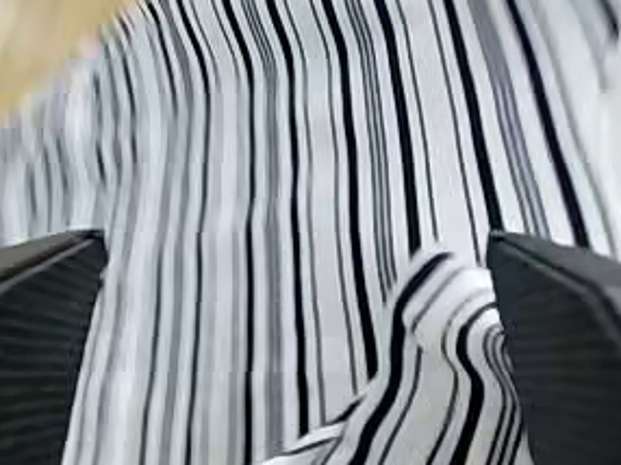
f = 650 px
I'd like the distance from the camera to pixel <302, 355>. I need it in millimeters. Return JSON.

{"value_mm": 165}

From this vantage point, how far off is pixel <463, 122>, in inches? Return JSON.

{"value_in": 6.5}

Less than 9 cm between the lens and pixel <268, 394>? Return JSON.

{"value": false}

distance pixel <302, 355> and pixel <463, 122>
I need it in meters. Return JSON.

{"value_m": 0.071}

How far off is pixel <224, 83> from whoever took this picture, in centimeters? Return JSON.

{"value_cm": 22.1}

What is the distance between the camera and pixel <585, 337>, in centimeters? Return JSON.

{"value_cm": 7.3}

